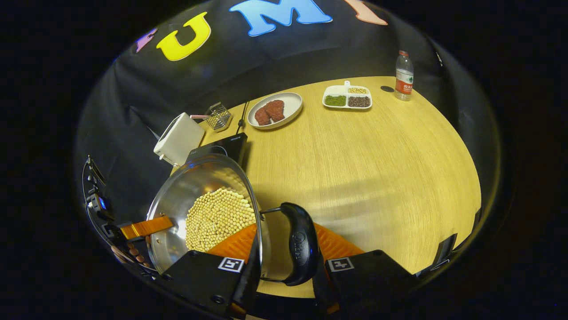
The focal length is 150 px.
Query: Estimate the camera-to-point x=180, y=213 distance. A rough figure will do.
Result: approximately 21 centimeters
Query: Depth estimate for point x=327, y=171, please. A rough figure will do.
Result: approximately 30 centimeters
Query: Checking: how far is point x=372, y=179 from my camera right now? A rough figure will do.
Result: approximately 25 centimeters
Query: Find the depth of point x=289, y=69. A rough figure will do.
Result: approximately 50 centimeters
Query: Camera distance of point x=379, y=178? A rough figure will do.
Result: approximately 24 centimeters
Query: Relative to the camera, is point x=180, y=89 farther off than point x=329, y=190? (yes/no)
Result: yes
